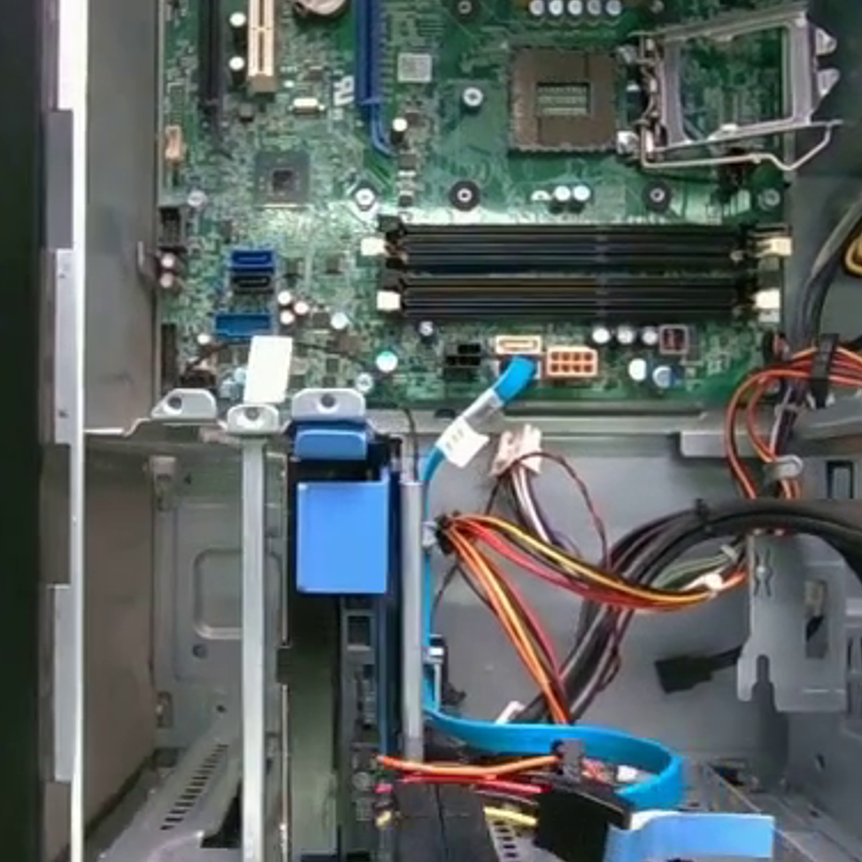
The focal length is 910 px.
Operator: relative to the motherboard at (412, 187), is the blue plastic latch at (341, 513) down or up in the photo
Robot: Down
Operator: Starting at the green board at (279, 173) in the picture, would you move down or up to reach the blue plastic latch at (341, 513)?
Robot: Down
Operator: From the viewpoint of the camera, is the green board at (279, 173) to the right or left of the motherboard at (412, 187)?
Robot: Left
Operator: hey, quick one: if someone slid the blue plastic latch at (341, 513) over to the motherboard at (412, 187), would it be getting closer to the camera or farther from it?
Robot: Farther
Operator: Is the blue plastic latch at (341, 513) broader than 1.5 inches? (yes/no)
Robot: No
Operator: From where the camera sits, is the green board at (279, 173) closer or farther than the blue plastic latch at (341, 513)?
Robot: Farther
